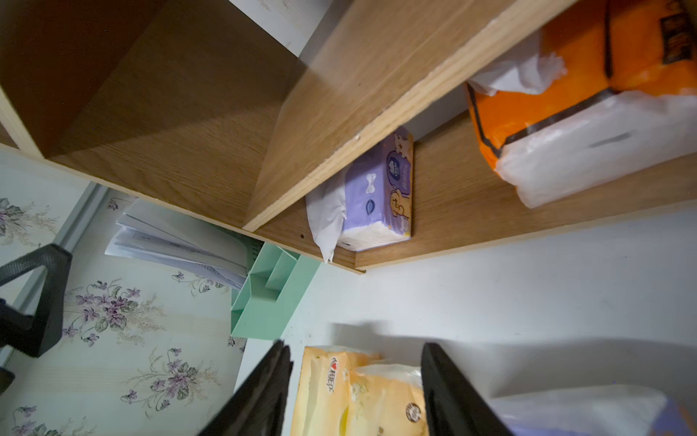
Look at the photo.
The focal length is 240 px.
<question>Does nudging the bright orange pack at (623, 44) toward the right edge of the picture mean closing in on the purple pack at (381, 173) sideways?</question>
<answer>no</answer>
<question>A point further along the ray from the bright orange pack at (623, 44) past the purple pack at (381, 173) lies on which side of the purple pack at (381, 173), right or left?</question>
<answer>left</answer>
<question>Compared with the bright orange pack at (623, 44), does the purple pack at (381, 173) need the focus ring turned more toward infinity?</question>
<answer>yes</answer>
